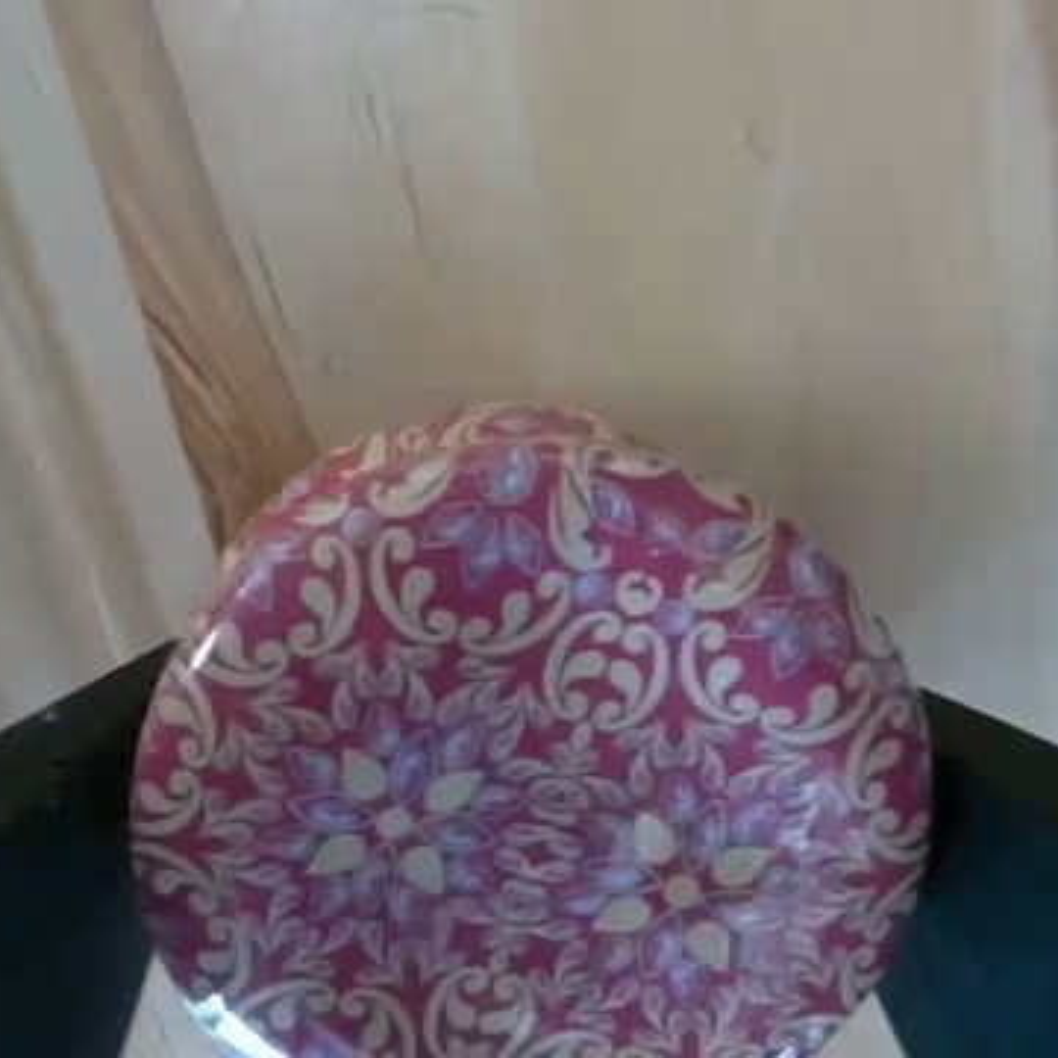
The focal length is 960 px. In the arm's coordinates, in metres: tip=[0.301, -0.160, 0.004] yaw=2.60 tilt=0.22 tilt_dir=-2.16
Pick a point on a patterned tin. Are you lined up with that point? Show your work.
Patterned tin: pixel (533, 747)
Where the gripper would land: (494, 704)
Error right in the picture ~ 0.000 m
Error up in the picture ~ 0.008 m (measured parallel to the ground, though from here the point appears below the landing spot)
Picture right, in the arm's axes = (cos(yaw), sin(yaw)) = (cos(2.60), sin(2.60)) = (-0.857, 0.516)
Picture up, in the arm's axes = (-sin(yaw), cos(yaw)) = (-0.516, -0.857)
Move = error right * picture right + error up * picture up = 0.000 * (-0.857, 0.516) + 0.008 * (-0.516, -0.857) = (-0.004, -0.007) m
Target = tip + move = (0.301, -0.160) + (-0.004, -0.007) = (0.297, -0.167) m
Length of the move = sqrt((-0.004)**2 + (-0.007)**2) = 0.008 m
Lined up (within 0.02 m)? 0.008 < 0.02, so yes
